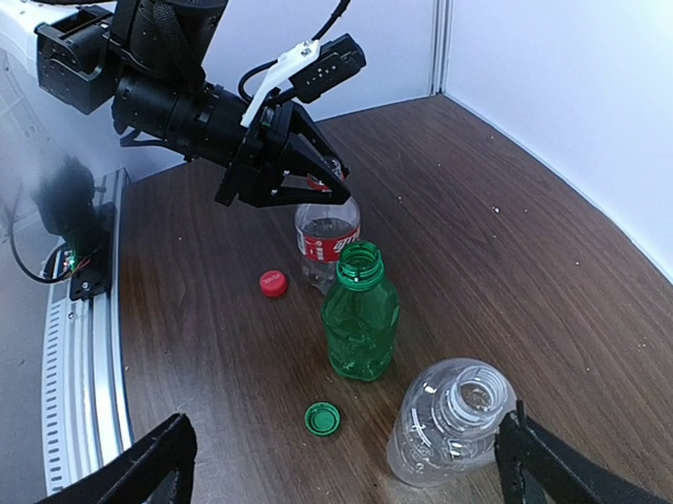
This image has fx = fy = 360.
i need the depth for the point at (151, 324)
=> 0.376 metres
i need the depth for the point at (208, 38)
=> 0.190 metres
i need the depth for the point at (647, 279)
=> 0.373 metres
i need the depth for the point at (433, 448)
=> 0.161 metres
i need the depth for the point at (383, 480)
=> 0.261 metres
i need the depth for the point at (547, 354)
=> 0.325 metres
